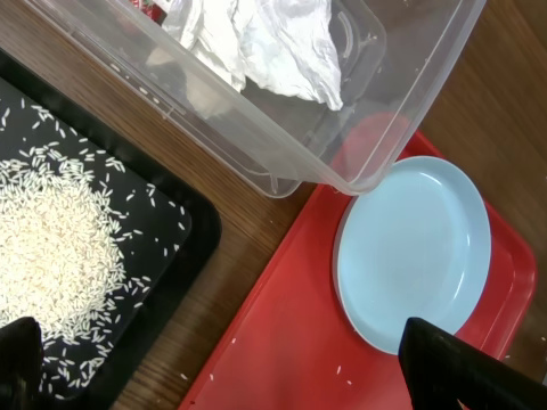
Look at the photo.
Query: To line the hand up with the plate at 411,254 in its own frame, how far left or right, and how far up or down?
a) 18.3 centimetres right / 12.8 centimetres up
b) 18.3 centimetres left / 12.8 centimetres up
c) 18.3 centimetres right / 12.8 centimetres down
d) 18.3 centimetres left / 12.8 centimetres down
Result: c) 18.3 centimetres right / 12.8 centimetres down
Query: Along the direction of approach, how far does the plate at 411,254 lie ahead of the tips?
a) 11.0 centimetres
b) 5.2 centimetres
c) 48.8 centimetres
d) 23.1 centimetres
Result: d) 23.1 centimetres
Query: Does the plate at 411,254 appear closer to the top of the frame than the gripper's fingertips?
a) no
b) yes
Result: b) yes
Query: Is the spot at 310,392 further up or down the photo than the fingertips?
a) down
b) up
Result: a) down
